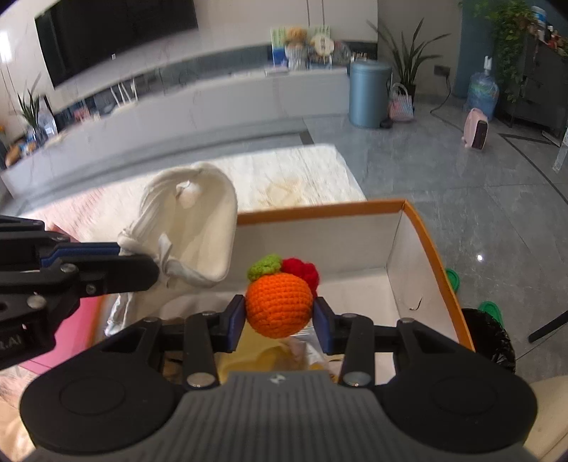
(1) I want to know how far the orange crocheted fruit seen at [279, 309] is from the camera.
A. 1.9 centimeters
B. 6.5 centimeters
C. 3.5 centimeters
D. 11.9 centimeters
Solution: D. 11.9 centimeters
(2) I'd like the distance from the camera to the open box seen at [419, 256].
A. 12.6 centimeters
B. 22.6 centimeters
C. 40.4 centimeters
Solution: B. 22.6 centimeters
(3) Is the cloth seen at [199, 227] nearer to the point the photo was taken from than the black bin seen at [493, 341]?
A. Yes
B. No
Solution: A. Yes
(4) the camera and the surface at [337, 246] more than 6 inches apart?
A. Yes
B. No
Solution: A. Yes
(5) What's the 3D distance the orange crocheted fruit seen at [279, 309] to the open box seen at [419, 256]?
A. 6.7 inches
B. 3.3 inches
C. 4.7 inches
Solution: A. 6.7 inches
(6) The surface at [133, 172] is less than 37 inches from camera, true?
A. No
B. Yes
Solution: A. No
